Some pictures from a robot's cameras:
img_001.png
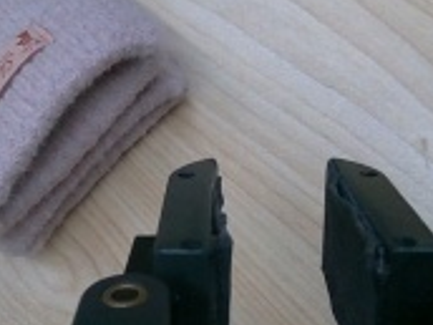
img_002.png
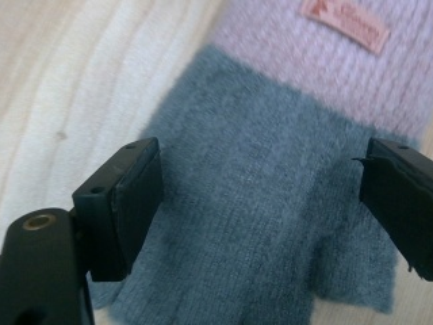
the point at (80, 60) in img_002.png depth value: 134 millimeters
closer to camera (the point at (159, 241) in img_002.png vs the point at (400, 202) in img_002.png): the point at (400, 202) in img_002.png
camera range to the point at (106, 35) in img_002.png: 136 millimeters
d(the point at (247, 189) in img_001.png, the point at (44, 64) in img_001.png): 70 millimeters
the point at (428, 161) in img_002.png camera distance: 74 millimeters
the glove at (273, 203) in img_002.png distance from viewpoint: 105 millimeters
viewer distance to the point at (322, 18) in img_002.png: 94 millimeters
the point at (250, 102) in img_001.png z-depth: 179 millimeters
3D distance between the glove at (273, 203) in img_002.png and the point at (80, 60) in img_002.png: 104 millimeters
